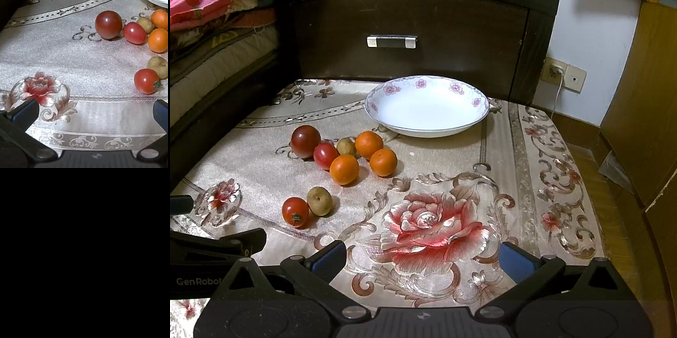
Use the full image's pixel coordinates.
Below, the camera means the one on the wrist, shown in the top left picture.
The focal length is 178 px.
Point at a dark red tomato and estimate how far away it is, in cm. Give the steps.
Position in the image: (109, 24)
Endpoints: (108, 10), (108, 39)
Size in the image = 39 - 10 = 29 px
True size ~ 4.2 cm
Depth = focal length * true size / size in the image = 178 * 4.2 / 29 = 25.8 cm
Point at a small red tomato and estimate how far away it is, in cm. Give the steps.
Position in the image: (134, 32)
Endpoints: (124, 26), (145, 41)
Size in the image = sqrt((145 - 124)**2 + (41 - 26)**2) = 26 px
True size ~ 3.6 cm
Depth = focal length * true size / size in the image = 178 * 3.6 / 26 = 24.6 cm
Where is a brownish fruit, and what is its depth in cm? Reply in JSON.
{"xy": [144, 24], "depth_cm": 25.4}
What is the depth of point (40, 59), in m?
0.253
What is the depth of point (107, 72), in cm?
22.6
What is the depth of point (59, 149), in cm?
16.2
